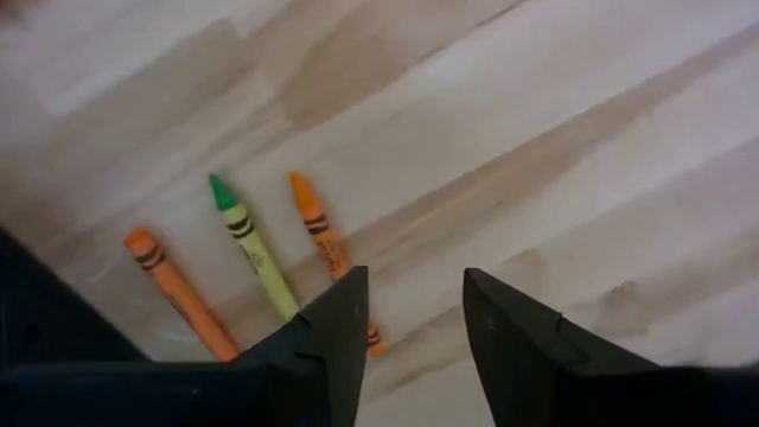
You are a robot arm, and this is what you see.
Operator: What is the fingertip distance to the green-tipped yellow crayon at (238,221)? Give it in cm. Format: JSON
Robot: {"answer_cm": 7.5}
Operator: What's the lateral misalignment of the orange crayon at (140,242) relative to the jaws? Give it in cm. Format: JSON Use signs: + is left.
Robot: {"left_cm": 10.1}
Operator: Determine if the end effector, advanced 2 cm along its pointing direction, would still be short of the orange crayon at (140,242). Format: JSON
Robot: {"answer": true}
